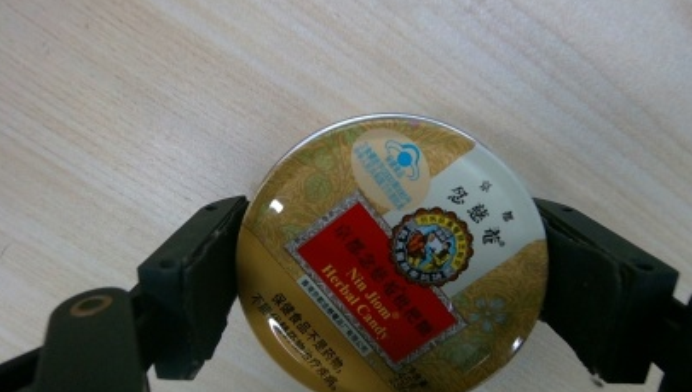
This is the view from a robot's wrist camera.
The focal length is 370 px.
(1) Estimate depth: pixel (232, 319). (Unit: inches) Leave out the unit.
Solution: 4.4
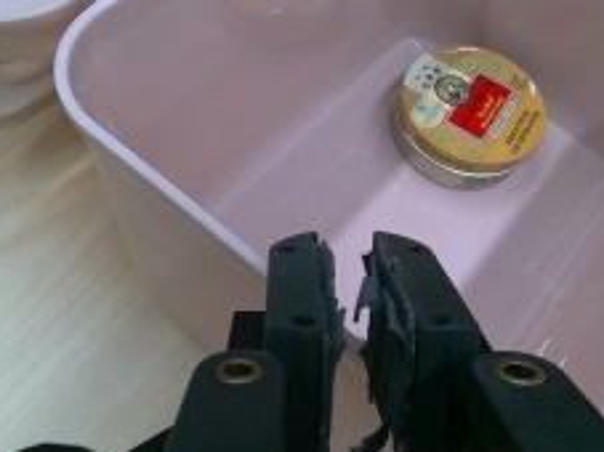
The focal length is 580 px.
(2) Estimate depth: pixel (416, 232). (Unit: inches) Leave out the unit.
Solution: 10.5
